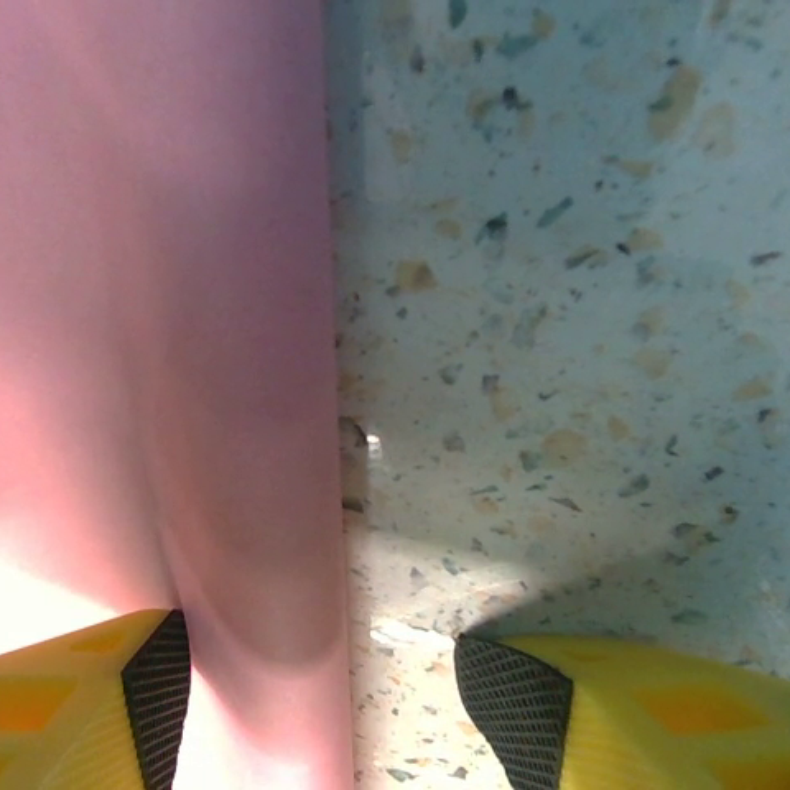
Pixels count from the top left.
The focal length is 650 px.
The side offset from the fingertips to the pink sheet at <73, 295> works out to 0.03 m to the left.
